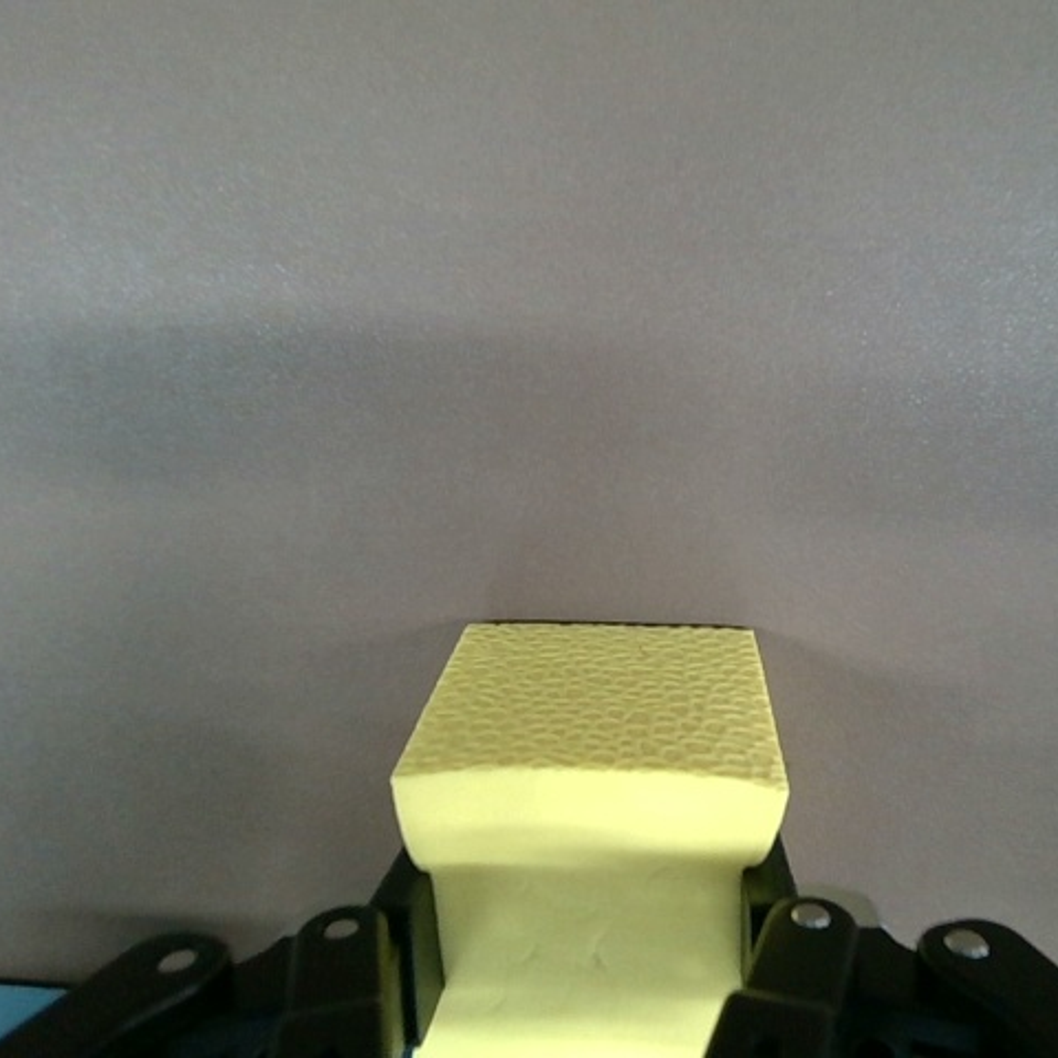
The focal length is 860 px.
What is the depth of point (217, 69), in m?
0.16
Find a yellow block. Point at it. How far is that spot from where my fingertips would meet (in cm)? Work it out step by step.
Where the fingertips would meet: pixel (597, 843), depth ≈ 16.4 cm
Yellow block: pixel (591, 770), depth ≈ 12.5 cm
Forward = object depth - fingertip depth = 12.5 - 16.4 = -3.9 cm
Right of the fingertips ≈ 0.2 cm
Down from the fingertips ≈ -2.5 cm
Total distance = √(forward² + right² + down²) = √((-3.9)² + 0.2² + (-2.5)²) = 4.6 cm
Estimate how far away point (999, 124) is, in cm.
16.3
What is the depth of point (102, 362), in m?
0.18
